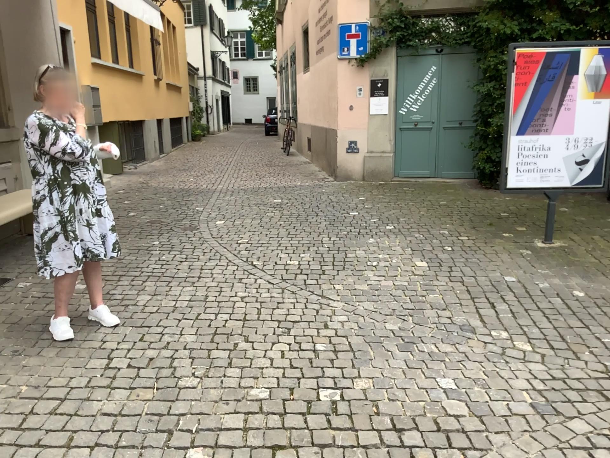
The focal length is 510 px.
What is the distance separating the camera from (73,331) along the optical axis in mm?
3160

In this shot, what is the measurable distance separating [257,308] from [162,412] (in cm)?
137

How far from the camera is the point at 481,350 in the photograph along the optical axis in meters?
3.07

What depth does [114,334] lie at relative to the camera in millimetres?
3170

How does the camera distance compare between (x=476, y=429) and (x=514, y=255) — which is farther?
(x=514, y=255)

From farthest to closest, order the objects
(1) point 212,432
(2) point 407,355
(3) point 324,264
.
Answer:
1. (3) point 324,264
2. (2) point 407,355
3. (1) point 212,432

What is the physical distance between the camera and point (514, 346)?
3143 millimetres

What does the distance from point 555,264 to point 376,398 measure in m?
2.94

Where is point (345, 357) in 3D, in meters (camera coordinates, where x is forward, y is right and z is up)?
(2.95, 0.27, -0.75)

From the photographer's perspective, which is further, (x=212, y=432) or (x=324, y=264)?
(x=324, y=264)

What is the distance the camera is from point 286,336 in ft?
10.5

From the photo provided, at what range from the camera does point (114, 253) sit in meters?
3.18

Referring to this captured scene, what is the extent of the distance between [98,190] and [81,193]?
11cm

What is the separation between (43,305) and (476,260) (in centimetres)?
366

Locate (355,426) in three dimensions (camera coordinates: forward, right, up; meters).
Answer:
(2.31, 0.25, -0.90)

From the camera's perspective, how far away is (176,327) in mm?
3301

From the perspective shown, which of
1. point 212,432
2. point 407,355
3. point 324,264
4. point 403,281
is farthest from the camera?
point 324,264

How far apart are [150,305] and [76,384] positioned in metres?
1.08

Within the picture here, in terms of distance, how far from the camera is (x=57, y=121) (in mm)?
2818

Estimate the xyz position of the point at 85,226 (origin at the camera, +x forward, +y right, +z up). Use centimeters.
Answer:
(297, -126, 2)

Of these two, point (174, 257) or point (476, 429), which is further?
point (174, 257)

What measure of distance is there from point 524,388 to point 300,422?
48.8 inches

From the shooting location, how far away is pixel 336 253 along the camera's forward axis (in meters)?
5.00
